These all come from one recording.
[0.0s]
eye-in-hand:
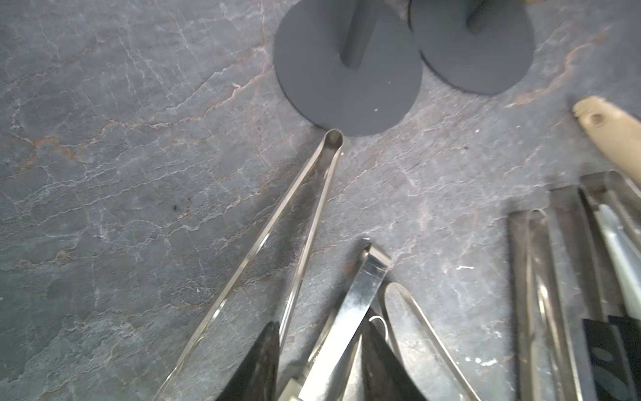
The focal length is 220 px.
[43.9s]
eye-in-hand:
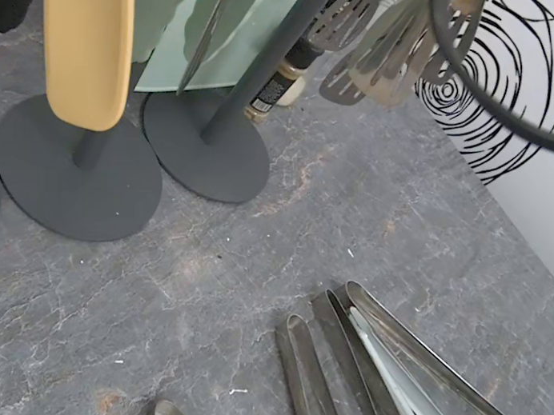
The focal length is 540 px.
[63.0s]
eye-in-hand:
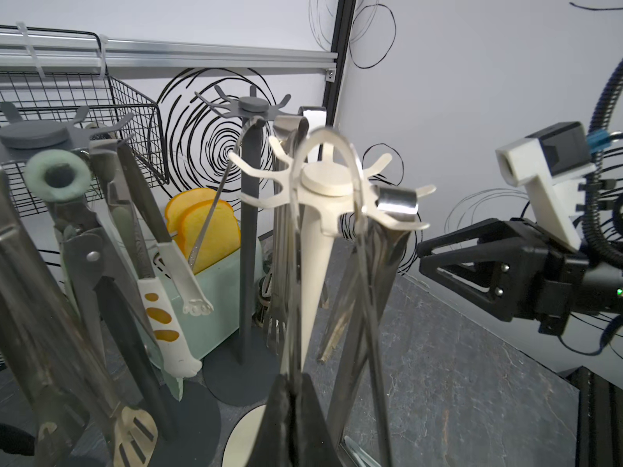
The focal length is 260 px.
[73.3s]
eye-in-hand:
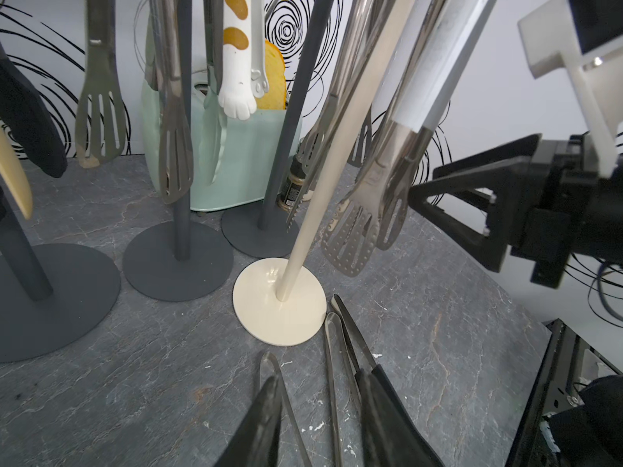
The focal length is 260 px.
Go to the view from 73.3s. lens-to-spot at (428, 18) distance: 15.5cm
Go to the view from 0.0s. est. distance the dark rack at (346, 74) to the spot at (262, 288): 19.1cm
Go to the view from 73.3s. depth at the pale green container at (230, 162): 40.8cm
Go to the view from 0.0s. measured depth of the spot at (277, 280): 17.6cm
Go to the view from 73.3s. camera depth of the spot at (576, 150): 15.7cm
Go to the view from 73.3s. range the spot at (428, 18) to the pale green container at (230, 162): 31.9cm
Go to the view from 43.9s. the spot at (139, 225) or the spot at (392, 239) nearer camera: the spot at (139, 225)
